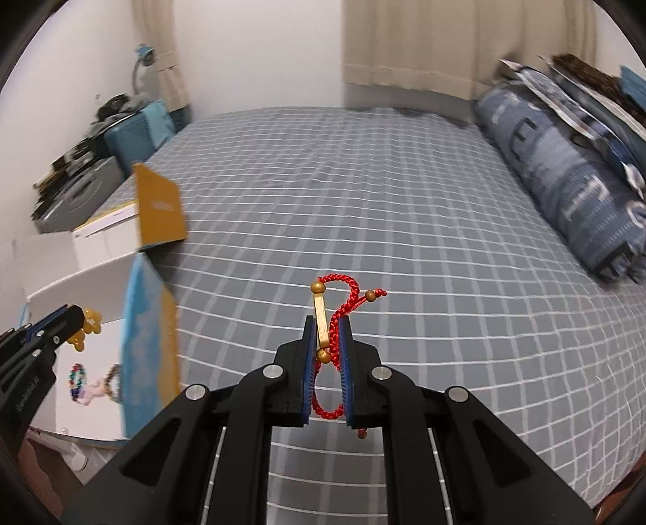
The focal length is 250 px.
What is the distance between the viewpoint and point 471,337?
287 millimetres

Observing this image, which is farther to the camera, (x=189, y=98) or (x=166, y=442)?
(x=189, y=98)

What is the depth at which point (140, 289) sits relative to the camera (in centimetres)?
23.0

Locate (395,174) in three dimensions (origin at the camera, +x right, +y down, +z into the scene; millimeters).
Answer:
(179, -239, 628)

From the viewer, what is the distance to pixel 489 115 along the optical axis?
0.69 m

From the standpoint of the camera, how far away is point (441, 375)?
0.26 metres

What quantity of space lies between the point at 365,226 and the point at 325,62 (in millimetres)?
862

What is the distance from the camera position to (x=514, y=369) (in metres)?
0.24

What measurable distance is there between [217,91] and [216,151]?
0.49 m

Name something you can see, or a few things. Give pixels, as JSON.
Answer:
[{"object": "red cord bracelet", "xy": [337, 307]}, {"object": "yellow bead bracelet", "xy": [87, 323]}]

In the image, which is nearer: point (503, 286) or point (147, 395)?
point (147, 395)

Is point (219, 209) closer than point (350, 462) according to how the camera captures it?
No

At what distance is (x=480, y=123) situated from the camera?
82.9cm

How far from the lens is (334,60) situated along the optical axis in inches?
31.34

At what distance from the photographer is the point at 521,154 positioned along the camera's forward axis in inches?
21.32

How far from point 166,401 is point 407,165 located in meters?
0.76

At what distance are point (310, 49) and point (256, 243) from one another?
937 millimetres

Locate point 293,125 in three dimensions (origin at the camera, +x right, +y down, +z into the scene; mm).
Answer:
(-144, -539, 866)
